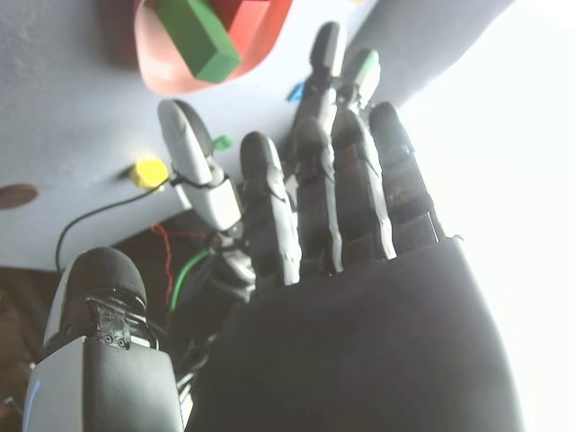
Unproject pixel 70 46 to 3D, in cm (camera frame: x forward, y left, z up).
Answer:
(20.2, 16.6, 12.8)

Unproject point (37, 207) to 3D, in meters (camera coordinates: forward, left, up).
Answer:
(0.377, 0.350, 0.028)

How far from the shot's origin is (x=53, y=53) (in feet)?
0.654

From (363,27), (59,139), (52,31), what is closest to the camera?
(52,31)

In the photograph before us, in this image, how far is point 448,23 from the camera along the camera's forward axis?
1.123 feet

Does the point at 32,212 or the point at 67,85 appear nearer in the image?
the point at 67,85

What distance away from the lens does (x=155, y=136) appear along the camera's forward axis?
377mm

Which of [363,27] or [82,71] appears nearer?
[82,71]

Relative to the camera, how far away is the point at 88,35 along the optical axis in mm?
202

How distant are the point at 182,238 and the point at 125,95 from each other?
587 millimetres

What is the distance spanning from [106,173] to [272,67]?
0.860 feet

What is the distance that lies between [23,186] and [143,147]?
0.133 metres

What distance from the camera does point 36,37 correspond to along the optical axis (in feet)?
0.598

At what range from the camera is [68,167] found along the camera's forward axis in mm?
336

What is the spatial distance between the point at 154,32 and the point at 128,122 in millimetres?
128

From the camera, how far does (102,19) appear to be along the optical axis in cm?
19.7

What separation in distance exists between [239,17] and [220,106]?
0.614 ft

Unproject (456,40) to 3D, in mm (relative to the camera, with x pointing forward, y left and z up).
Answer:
(348, -177, 225)

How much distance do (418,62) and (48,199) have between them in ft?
1.686

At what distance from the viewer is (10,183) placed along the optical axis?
0.300m

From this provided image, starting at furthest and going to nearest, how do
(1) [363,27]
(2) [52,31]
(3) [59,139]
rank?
(1) [363,27] → (3) [59,139] → (2) [52,31]

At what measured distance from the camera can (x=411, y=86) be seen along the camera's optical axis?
0.424 metres

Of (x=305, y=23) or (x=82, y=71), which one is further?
(x=305, y=23)
